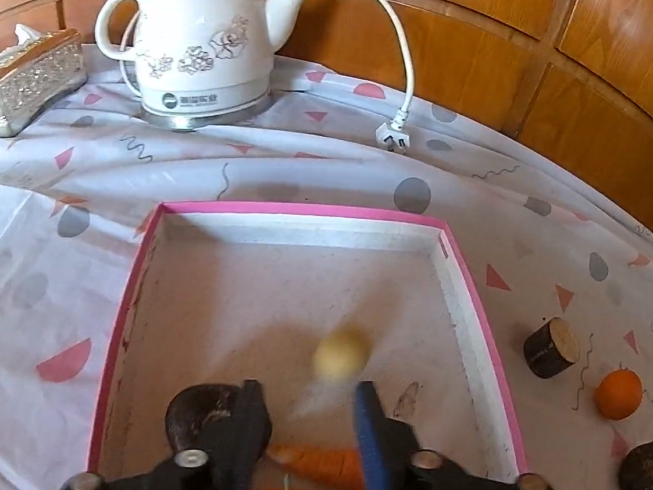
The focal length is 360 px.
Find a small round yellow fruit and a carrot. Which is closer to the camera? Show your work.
Small round yellow fruit: at (343, 352), depth ≈ 18.1 cm
Carrot: at (336, 467), depth ≈ 14.2 cm
Comparison: 14.2 < 18.1
Closer to the camera: carrot
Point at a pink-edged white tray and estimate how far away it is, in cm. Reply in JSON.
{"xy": [233, 294], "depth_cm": 20.3}
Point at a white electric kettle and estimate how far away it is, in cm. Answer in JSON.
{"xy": [207, 34], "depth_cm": 24.8}
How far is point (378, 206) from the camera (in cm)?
26.6
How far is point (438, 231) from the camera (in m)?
0.222
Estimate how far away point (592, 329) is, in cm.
23.9
